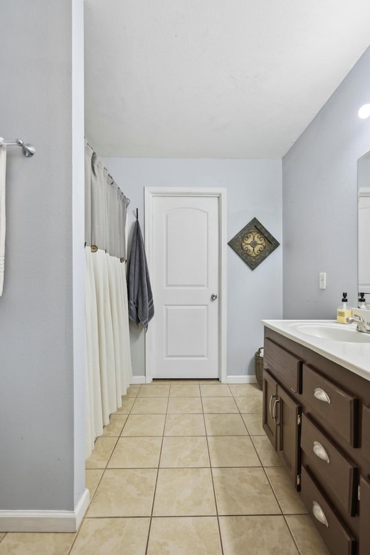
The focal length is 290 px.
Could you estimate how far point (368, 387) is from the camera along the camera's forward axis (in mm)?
775

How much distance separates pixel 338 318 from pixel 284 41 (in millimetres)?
1574

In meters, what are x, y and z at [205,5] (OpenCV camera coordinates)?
(0.10, -1.28, 1.41)

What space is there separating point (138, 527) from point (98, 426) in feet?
2.40

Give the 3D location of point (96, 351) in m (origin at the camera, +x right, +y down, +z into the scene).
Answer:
(-0.56, 0.47, 1.83)

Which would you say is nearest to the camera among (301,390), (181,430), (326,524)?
(326,524)

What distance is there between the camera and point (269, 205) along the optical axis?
301 centimetres

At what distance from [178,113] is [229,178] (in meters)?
0.95

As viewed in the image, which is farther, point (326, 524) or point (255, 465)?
point (255, 465)

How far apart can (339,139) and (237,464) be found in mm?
2118

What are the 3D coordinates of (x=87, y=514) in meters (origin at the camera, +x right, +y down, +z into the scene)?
(-0.44, 1.08, 1.27)

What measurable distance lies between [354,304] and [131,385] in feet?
7.16

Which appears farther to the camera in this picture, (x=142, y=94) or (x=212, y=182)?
(x=212, y=182)

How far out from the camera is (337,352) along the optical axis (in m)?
0.97

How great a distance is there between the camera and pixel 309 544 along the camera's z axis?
1.11 meters

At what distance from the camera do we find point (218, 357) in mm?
3039

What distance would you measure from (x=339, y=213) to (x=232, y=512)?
1812 millimetres

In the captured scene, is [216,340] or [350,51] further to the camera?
[216,340]

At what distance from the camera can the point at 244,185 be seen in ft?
9.88

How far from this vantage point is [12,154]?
1.24m

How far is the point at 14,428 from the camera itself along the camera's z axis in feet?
3.97

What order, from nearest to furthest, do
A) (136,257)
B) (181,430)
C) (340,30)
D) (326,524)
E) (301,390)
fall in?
(326,524), (301,390), (340,30), (181,430), (136,257)

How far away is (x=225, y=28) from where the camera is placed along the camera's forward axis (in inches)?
59.9
